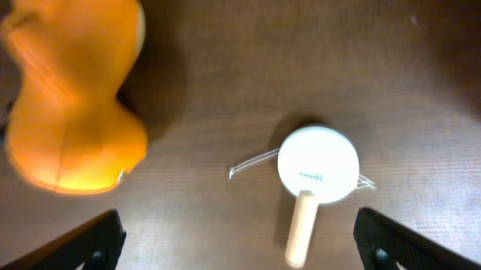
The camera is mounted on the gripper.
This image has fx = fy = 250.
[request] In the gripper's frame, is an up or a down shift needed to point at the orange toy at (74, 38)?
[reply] It's up.
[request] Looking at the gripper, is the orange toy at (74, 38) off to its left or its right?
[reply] Left!
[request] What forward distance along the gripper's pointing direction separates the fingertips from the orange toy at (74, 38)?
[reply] It's 4.7 centimeters.
